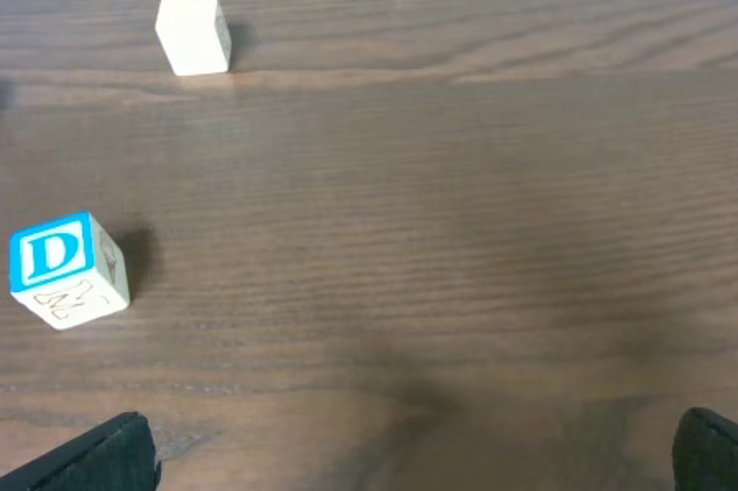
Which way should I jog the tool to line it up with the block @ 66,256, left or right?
left

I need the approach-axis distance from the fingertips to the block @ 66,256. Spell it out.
one hundred five millimetres

